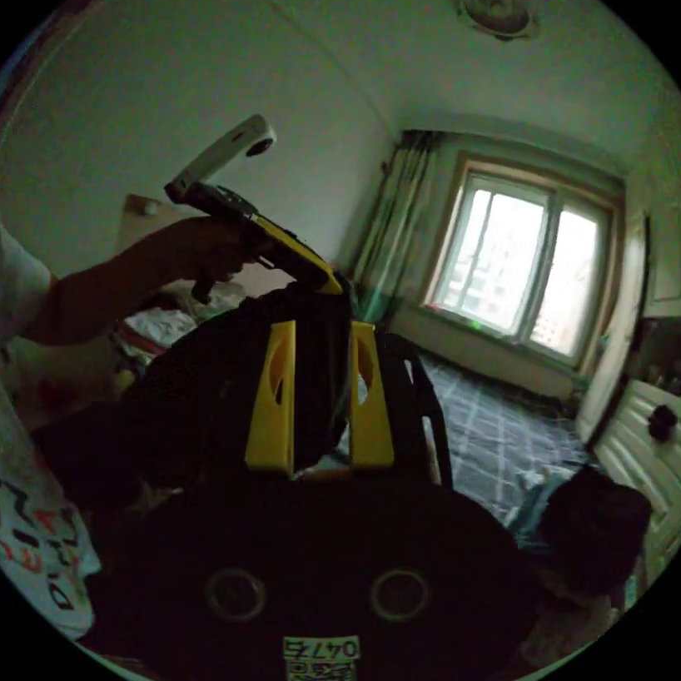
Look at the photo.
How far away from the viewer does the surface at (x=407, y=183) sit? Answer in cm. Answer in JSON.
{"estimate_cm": 205}
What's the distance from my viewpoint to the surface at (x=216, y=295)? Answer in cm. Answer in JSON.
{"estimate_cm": 120}
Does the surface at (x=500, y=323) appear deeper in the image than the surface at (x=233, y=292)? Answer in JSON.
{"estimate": true}
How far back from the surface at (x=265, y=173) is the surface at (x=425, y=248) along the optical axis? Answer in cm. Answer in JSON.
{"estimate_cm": 80}
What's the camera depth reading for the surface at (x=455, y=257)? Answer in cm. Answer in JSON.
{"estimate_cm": 219}
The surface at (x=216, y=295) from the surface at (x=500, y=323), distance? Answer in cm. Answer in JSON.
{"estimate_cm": 240}
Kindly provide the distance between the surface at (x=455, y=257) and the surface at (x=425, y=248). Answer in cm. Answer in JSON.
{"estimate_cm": 40}
